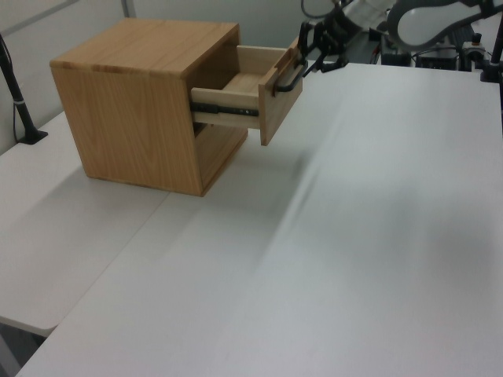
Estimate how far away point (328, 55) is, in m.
1.044
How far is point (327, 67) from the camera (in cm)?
105.9
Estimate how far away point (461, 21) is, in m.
0.817
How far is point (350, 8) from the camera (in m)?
0.939
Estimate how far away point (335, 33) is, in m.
0.984
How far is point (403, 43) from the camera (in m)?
0.863
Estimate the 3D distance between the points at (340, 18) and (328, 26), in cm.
3.3
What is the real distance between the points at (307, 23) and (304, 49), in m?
0.056
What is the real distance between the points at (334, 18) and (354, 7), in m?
0.053
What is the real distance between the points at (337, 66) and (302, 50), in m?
0.089
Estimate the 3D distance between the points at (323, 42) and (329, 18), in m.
0.060
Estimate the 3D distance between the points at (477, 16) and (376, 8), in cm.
19.2
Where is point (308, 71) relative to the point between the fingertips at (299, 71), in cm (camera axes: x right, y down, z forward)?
1.7, 0.6, -2.3
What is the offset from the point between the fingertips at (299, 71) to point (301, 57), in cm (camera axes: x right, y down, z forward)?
0.1, -2.3, -2.7
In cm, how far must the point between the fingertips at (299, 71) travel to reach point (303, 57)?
3.9
